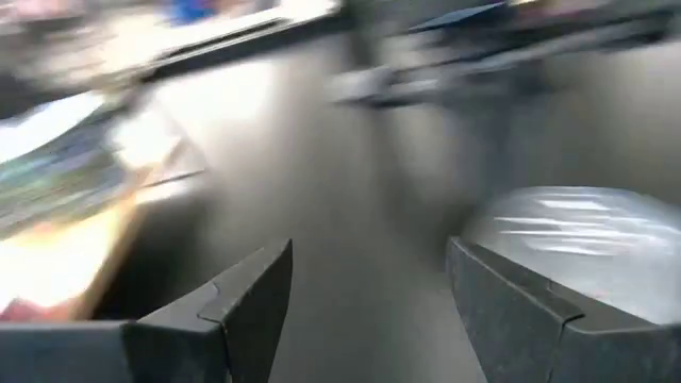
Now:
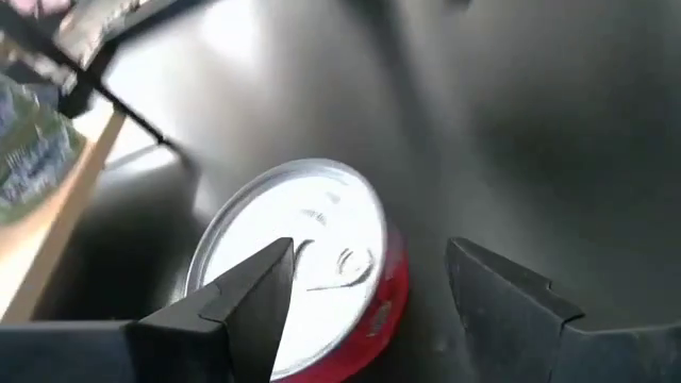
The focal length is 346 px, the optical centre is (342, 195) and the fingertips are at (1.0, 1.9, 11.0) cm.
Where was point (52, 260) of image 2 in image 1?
[110, 270]
